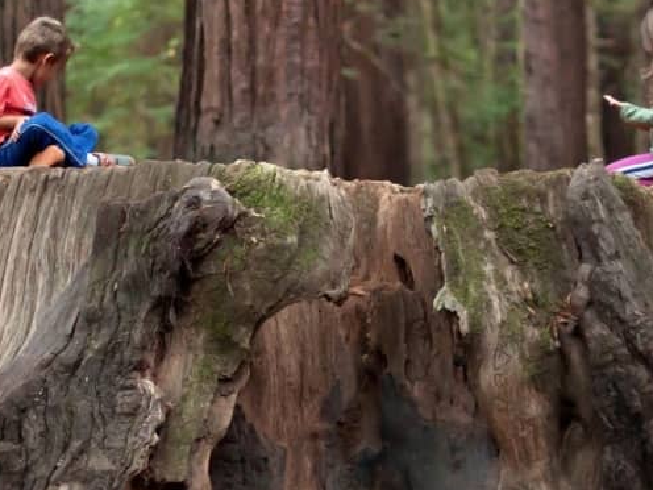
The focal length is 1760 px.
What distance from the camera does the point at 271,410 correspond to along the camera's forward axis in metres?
5.76

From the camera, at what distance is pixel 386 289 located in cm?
600

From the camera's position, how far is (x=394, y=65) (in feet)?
71.9

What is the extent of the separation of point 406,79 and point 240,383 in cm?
1694

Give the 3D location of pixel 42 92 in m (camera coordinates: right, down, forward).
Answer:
(-1.73, -0.92, 10.74)

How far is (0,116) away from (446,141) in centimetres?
1646

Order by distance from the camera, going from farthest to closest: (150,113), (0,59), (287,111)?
1. (150,113)
2. (0,59)
3. (287,111)

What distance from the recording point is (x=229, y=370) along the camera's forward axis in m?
5.24

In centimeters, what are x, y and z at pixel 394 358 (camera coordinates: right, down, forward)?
(23, 39, 602)

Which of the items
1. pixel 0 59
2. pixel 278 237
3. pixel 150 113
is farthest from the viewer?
pixel 150 113

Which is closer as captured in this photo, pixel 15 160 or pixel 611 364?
pixel 611 364

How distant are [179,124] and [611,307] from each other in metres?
4.43

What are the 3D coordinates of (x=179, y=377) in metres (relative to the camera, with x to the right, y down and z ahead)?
(-0.44, 0.39, 5.22)

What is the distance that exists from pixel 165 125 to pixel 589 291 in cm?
1345

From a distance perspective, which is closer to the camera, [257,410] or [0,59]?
[257,410]

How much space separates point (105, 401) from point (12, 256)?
90 centimetres

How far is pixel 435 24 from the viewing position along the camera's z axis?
70.8ft

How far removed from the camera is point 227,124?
9.48 metres

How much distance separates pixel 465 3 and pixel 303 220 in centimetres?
1763

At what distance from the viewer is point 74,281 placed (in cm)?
549

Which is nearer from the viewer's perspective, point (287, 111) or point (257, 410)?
point (257, 410)

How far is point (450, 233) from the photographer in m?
5.94

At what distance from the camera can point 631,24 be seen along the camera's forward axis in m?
21.3
